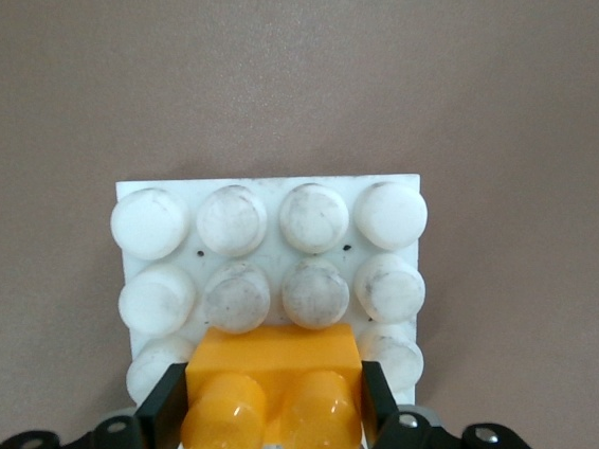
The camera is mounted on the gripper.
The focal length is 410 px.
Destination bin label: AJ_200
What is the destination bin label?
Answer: The destination bin label is AJ_200.
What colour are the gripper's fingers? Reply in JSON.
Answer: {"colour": "black"}
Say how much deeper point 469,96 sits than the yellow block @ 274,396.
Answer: about 40mm
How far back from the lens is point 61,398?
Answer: about 183mm
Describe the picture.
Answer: A black gripper holds an orange-yellow two-stud brick over a white studded block on a plain brownish surface.
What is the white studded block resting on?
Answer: The white studded block is resting on a plain brownish surface.
